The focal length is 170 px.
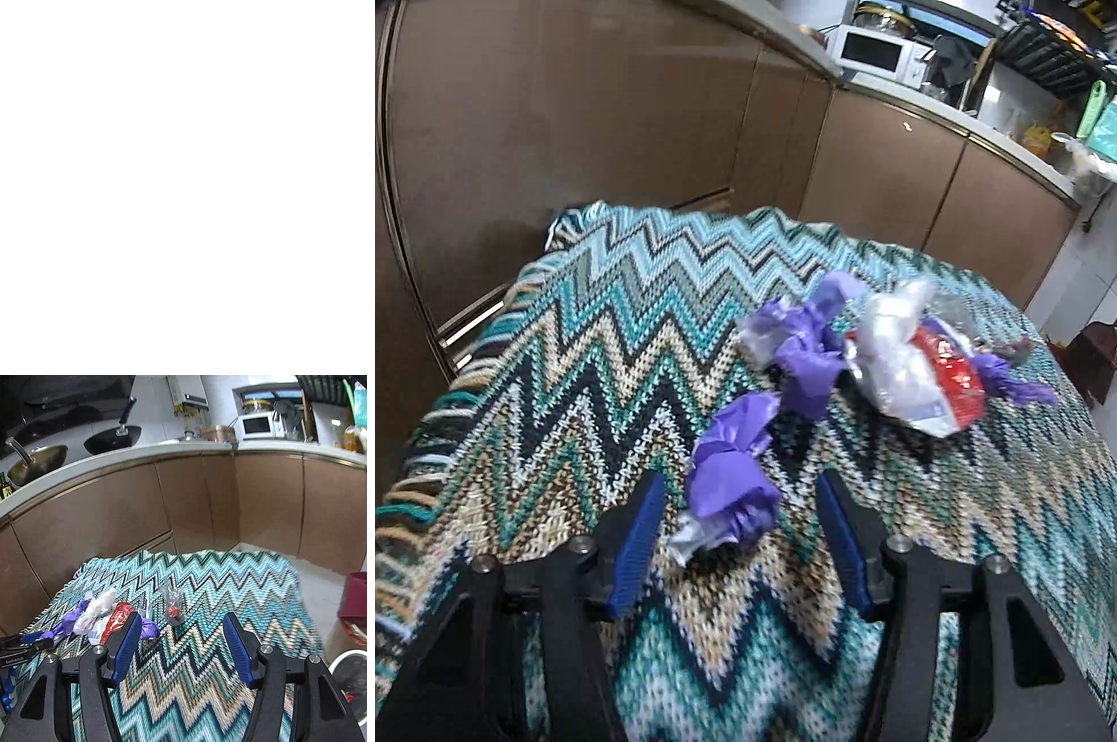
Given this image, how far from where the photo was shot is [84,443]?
0.642 m

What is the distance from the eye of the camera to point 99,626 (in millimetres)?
257

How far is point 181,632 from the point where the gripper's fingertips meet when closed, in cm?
14.7

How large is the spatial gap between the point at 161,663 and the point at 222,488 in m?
0.962

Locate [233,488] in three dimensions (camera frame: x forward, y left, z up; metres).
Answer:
(1.026, -0.321, 0.461)

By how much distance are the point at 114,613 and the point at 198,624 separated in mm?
146

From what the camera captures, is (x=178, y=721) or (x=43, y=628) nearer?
(x=178, y=721)

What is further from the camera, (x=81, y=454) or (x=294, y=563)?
(x=294, y=563)

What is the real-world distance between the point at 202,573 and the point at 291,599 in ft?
0.634

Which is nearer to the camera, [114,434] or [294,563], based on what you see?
[114,434]

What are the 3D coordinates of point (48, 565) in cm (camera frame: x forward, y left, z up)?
(43.7, 43.6, -1.2)

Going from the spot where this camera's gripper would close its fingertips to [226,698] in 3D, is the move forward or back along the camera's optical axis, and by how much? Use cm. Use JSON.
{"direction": "forward", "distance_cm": 2.6}

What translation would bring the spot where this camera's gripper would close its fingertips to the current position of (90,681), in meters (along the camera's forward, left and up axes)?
(-0.079, 0.037, -0.001)

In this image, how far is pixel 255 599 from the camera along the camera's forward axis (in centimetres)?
28.5

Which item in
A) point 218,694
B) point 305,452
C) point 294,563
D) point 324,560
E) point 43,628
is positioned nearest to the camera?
point 218,694

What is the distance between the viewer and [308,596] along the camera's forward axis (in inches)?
30.96

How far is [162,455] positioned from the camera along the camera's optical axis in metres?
0.624

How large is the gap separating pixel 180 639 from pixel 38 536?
508 mm

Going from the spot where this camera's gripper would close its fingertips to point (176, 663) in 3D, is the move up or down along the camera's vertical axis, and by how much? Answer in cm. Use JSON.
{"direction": "down", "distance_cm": 9.9}

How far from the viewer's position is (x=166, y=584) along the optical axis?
36.8 centimetres

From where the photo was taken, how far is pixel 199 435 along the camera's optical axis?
125.6 centimetres

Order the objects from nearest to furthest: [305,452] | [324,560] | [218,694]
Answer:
[218,694]
[305,452]
[324,560]

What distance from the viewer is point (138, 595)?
1.155 feet

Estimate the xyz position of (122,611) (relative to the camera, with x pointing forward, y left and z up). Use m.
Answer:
(0.281, 0.107, -0.092)

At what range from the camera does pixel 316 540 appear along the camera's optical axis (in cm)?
79.9

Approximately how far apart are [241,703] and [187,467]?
2.751 ft

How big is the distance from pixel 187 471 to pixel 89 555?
0.560 metres
